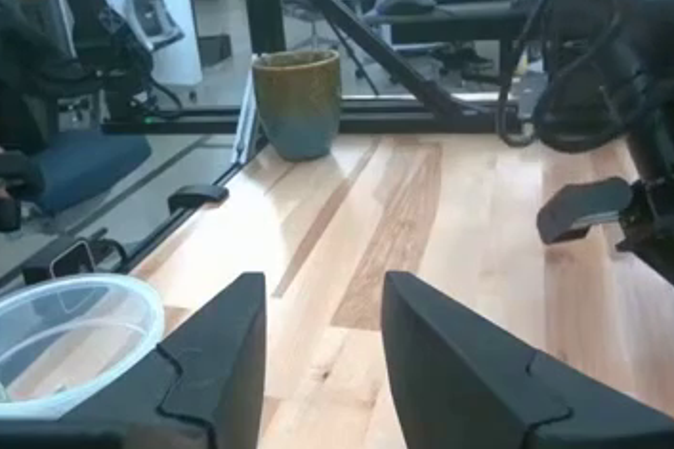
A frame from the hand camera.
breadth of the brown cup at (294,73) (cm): 9.0
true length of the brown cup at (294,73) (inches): 5.1
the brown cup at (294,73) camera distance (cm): 66.6
